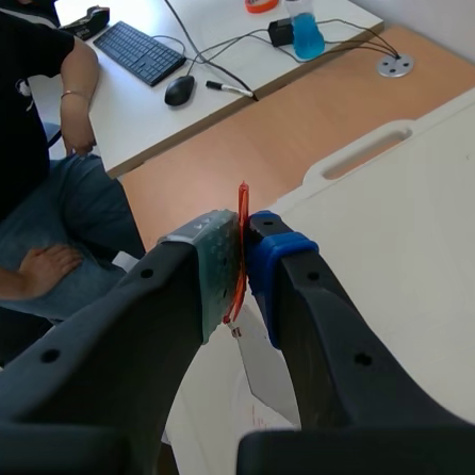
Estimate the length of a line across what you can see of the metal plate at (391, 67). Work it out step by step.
Physical size ≈ 7.2 cm
Edge pixels: (377, 66), (413, 66)
Size in pixels = 413 - 377 = 36 px
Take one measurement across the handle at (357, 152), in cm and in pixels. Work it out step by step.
Physical size ≈ 13.8 cm
Edge pixels: (304, 184), (413, 121)
Size in pixels = √((413 - 304)² + (184 - 121)²) = 126 px
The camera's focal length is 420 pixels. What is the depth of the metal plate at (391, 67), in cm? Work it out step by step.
Depth = focal length × physical size / size in pixels = 420 × 7.2 / 36 = 84.0 cm
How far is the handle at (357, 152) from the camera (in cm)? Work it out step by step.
Depth = focal length × physical size / size in pixels = 420 × 13.8 / 126 = 46.0 cm
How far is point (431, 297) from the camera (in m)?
0.32
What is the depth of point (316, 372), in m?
0.07
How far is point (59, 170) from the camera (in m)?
1.10
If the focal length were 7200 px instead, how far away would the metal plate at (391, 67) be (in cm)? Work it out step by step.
Depth = focal length × physical size / size in pixels = 7200 × 7.2 / 36 = 1440.0 cm
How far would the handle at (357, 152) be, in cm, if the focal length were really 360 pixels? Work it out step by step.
Depth = focal length × physical size / size in pixels = 360 × 13.8 / 126 = 39.4 cm
